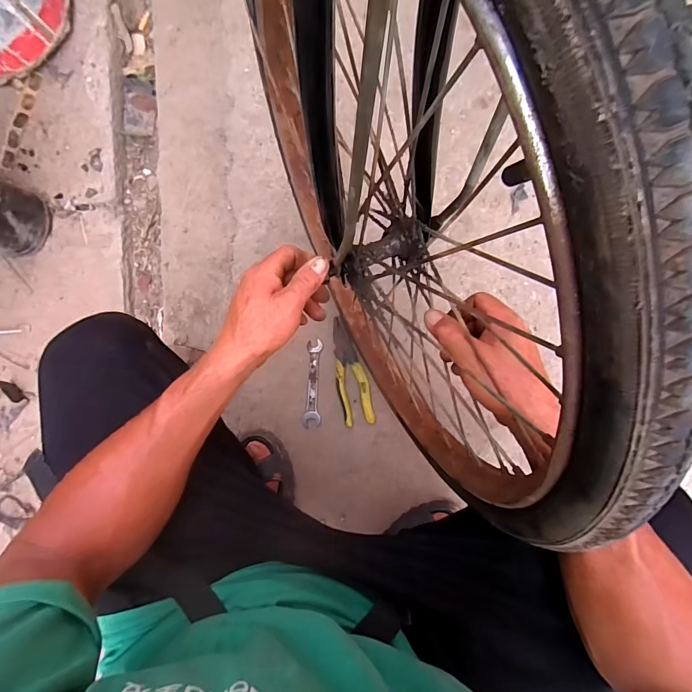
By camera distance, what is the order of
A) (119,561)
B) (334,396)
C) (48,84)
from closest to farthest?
(119,561)
(334,396)
(48,84)

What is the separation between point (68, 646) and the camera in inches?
9.03

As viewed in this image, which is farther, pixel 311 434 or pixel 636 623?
pixel 311 434

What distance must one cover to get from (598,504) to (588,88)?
0.605 feet

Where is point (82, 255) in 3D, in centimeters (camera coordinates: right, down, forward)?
(-52.5, -18.1, 76.3)

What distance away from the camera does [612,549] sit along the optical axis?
0.968 feet

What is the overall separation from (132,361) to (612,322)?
40.5cm

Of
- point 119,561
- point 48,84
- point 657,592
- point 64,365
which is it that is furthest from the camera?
point 48,84

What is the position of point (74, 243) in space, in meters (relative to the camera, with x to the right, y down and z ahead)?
(-0.542, -0.205, 0.763)

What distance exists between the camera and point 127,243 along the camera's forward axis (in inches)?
30.15

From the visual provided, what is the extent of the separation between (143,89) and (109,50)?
0.096 m

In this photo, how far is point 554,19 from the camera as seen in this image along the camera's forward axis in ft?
0.377

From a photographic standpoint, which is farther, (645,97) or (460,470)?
(460,470)

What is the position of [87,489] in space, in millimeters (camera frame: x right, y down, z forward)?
(-212, 118, 313)

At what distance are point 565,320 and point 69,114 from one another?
3.271 feet

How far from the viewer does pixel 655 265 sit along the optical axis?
12.4 cm

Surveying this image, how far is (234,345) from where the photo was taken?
1.123ft

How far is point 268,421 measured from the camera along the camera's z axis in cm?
71.3

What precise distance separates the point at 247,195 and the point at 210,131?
5.96 inches

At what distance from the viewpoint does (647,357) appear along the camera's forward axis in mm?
139

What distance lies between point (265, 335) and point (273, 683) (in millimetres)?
239

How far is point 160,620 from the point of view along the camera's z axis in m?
0.381

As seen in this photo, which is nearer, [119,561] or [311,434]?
[119,561]
